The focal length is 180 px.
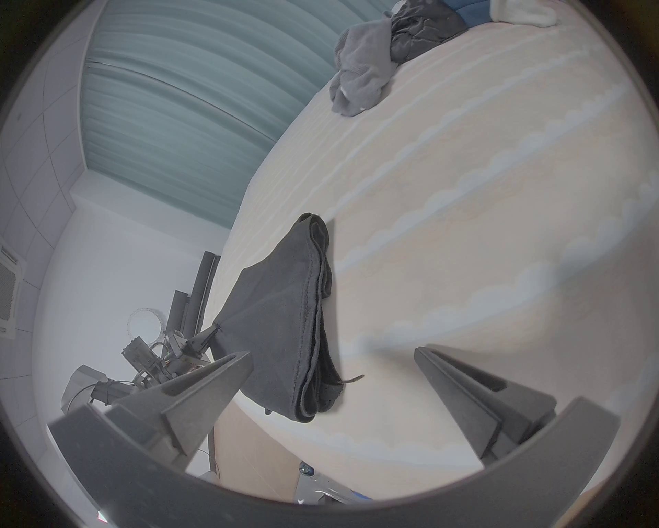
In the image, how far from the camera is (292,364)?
0.143 meters

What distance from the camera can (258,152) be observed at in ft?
4.702

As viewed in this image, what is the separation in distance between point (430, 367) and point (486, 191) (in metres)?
0.109

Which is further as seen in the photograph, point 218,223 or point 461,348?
point 218,223

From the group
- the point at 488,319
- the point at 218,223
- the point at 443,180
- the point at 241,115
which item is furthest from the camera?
the point at 218,223

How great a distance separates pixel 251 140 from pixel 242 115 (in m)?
0.245

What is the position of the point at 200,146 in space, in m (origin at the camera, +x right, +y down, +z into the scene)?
(-1.245, -1.144, 1.294)

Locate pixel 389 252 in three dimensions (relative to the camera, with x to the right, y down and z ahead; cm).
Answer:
(4.6, -0.9, 13.2)

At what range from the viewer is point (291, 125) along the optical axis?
96.7 centimetres

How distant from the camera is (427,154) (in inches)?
5.03

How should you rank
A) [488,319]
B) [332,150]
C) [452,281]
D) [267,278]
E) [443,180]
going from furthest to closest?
[332,150]
[267,278]
[443,180]
[452,281]
[488,319]

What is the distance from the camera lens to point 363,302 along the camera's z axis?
0.134 metres

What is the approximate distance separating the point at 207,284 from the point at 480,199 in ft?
8.685

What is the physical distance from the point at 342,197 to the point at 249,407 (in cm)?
33.1

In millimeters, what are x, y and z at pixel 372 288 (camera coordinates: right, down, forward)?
(33, 18, 132)

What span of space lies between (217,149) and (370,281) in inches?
78.46

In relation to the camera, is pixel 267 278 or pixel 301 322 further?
pixel 267 278

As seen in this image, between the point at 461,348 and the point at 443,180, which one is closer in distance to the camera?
the point at 461,348

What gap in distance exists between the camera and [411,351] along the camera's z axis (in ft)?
0.310

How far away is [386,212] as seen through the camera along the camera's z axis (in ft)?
0.478

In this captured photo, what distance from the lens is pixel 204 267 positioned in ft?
6.891

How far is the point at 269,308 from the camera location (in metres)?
0.200

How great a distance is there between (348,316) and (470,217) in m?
0.112
